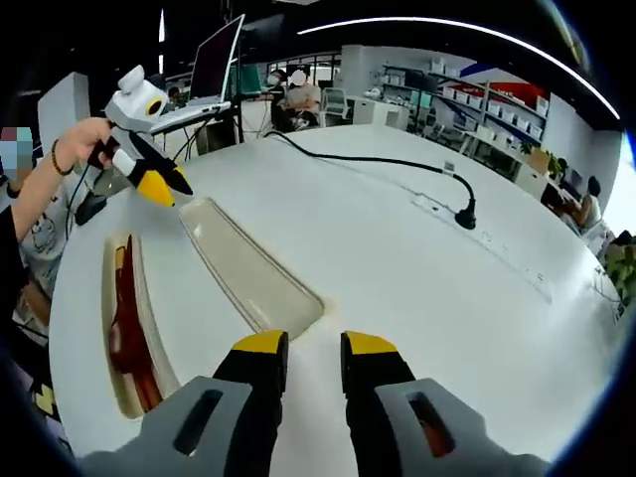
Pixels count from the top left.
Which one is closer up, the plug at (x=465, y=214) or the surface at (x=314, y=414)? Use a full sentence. Of the plug at (x=465, y=214) and the surface at (x=314, y=414), the lower depth value goes to the surface at (x=314, y=414).
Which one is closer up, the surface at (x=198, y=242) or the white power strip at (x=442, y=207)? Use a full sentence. Of the surface at (x=198, y=242) and the white power strip at (x=442, y=207), the lower depth value goes to the surface at (x=198, y=242).
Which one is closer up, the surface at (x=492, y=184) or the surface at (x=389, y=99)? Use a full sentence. Of the surface at (x=492, y=184) and the surface at (x=389, y=99), the lower depth value goes to the surface at (x=492, y=184).
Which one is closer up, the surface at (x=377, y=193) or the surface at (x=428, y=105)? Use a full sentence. Of the surface at (x=377, y=193) and the surface at (x=428, y=105), the lower depth value goes to the surface at (x=377, y=193).
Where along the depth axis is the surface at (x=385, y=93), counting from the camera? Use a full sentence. As far as I can tell, the surface at (x=385, y=93) is 146.6 in from the camera.
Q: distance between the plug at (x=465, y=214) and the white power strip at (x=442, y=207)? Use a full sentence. The plug at (x=465, y=214) and the white power strip at (x=442, y=207) are 1.9 in apart.
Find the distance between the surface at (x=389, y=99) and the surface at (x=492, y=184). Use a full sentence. The distance separating the surface at (x=389, y=99) and the surface at (x=492, y=184) is roughly 148.0 in.
